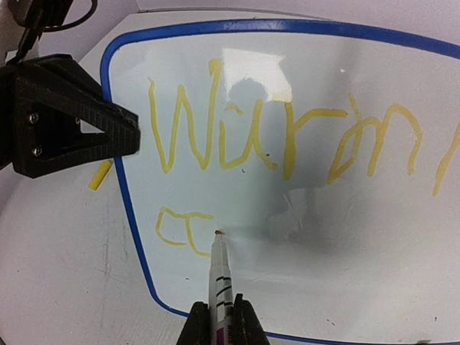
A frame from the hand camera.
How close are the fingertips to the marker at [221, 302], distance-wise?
8 mm
